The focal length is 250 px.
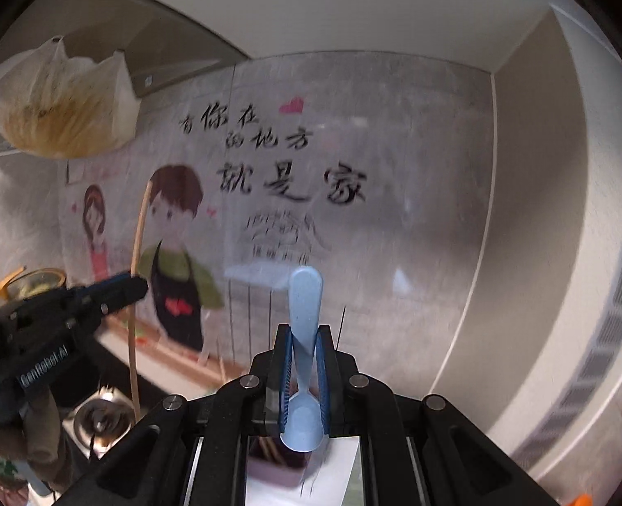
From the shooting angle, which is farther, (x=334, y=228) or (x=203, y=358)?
(x=203, y=358)

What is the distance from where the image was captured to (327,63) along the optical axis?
0.933ft

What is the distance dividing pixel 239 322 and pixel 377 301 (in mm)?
251

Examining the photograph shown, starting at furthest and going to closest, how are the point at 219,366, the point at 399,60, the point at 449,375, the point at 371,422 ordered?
the point at 219,366, the point at 449,375, the point at 399,60, the point at 371,422

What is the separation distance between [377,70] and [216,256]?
0.388m

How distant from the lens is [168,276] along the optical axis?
18.56 inches

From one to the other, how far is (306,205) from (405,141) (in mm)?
162

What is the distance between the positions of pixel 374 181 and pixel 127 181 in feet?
1.722

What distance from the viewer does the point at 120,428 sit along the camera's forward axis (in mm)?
309

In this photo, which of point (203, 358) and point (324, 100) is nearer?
point (324, 100)

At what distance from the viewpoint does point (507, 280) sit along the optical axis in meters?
0.208

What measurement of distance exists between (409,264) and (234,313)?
1.020ft

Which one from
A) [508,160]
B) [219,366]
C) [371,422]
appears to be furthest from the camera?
[219,366]

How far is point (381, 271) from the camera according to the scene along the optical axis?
34.0cm

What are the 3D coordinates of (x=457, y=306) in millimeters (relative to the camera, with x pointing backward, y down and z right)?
(-316, 75, 214)

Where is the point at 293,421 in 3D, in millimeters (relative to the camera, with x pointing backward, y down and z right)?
(-103, 81, -8)

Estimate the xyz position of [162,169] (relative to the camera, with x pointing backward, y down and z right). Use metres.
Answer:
(-0.411, -0.166, -0.286)

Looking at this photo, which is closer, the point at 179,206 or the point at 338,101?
the point at 338,101

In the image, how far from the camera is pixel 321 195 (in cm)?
33.9

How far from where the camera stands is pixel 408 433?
0.062 metres

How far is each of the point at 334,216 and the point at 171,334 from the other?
48.0cm

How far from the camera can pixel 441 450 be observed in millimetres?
45

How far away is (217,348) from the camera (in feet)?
1.575
